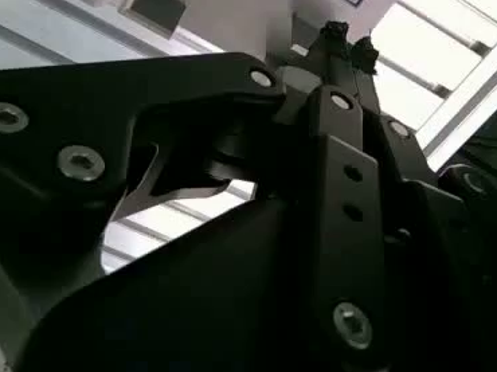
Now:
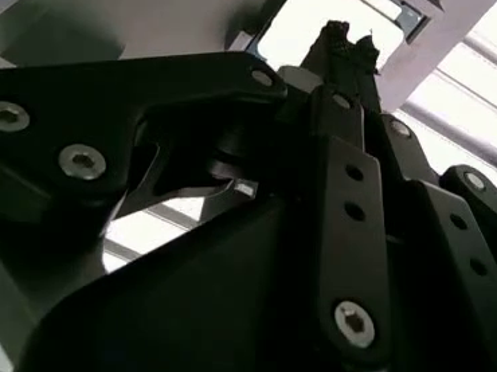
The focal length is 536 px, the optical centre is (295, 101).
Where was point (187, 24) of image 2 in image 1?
out of view
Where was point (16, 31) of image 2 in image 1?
out of view
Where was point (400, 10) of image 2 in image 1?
out of view
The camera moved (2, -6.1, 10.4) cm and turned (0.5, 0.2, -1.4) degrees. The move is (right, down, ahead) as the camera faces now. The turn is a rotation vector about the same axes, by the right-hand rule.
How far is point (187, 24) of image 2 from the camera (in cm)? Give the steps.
Same point in image 1: out of view, so can't triangulate
Depth by eye ≈ 20.8 cm
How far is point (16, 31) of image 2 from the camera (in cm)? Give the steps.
Same point in image 1: out of view, so can't triangulate
Depth by eye ≈ 21.2 cm
